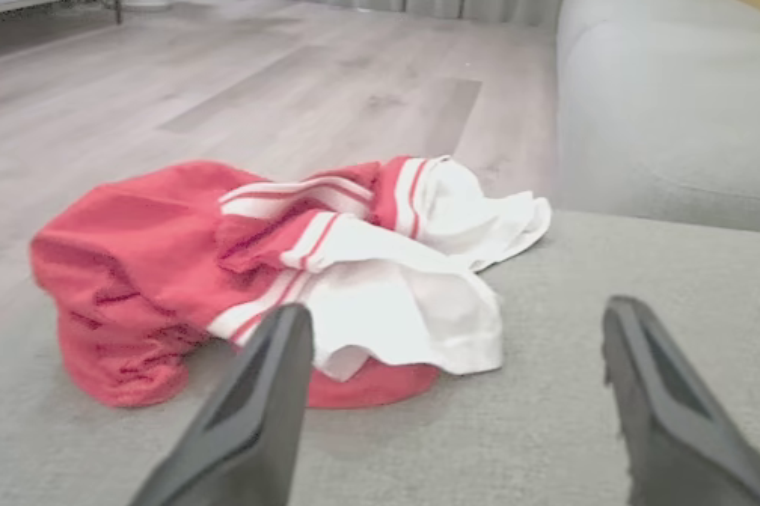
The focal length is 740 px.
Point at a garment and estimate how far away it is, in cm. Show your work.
Position in the image: (189, 246)
Endpoints: (43, 288), (480, 280)
Apparent size = √((480 − 43)² + (288 − 280)²) = 437 px
Actual size ≈ 19.0 cm
Depth = focal length × actual size ÷ apparent size = 740 × 19.0 ÷ 437 = 32.2 cm
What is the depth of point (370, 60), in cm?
275.2
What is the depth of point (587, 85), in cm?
128.4
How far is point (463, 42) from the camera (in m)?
3.204
